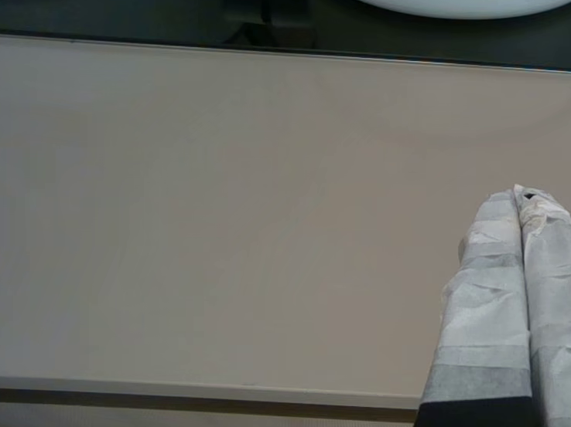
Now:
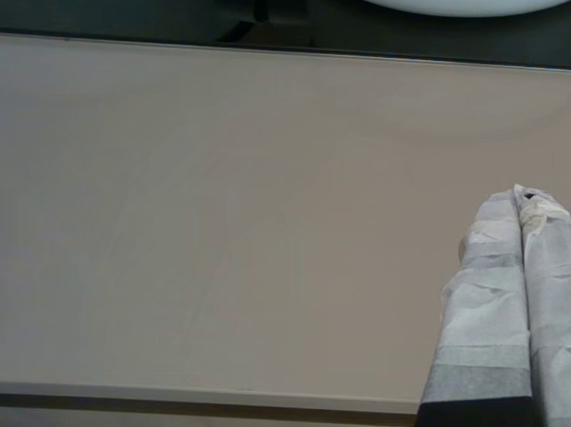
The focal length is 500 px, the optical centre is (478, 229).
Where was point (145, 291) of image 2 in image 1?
[148, 288]
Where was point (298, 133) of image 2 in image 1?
[300, 133]
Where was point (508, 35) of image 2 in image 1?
[508, 38]
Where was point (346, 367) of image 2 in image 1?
[347, 363]
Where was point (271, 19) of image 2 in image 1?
[274, 22]
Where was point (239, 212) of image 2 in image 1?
[241, 211]
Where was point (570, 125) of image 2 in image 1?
[570, 126]
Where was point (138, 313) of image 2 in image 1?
[141, 310]
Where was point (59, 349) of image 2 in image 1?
[63, 345]
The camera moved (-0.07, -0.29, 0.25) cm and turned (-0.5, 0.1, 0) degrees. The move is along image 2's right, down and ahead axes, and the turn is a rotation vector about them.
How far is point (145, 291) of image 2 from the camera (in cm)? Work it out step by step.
Same point in image 1: (148, 288)
Lens distortion: small
Without the rotation = (148, 288) rotated by (0.5, -0.1, 0) degrees = (147, 284)
Shift in y = 284 − 291 = -7 px, too small to triangulate
Estimated depth ≈ 25.0 cm
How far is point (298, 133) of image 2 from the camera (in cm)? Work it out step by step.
Same point in image 1: (300, 133)
Lens distortion: small
Without the rotation = (300, 133) rotated by (0.5, -0.1, 0) degrees = (299, 128)
Shift in y = 128 − 133 = -5 px, too small to triangulate
Estimated depth ≈ 32.9 cm
